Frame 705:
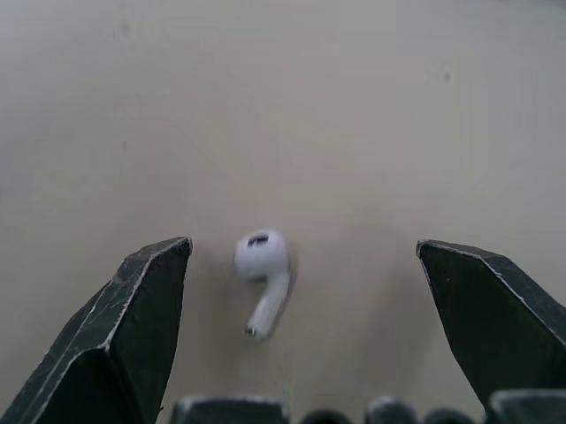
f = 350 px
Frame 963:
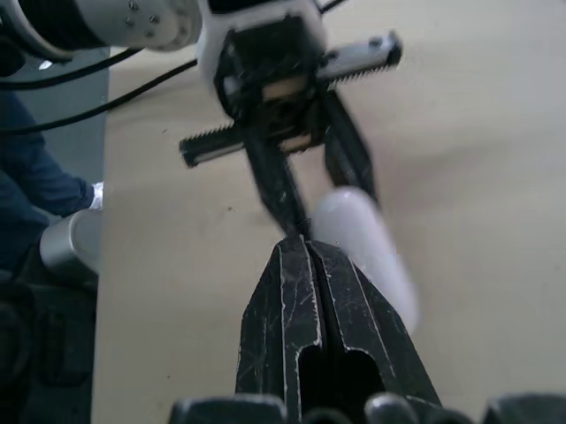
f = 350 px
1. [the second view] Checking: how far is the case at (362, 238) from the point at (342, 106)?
6.5 centimetres
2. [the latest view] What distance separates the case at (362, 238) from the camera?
10.7 centimetres
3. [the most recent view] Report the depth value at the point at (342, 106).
14.6 centimetres
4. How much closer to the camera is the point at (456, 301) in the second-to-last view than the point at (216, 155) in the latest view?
8.8 centimetres
